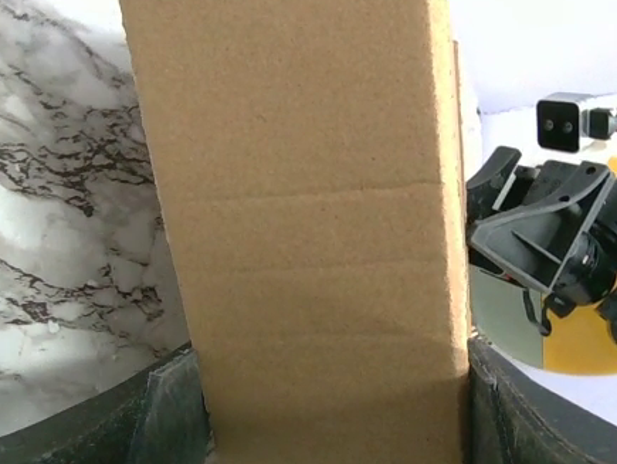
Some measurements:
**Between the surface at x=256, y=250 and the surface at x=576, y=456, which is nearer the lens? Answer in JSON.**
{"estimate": "surface at x=576, y=456"}

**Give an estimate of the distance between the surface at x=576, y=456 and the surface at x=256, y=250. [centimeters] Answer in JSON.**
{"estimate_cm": 7.3}

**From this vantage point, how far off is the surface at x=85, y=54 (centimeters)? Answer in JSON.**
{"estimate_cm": 17.4}

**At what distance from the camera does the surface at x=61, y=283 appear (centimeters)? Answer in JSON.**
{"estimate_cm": 15.8}

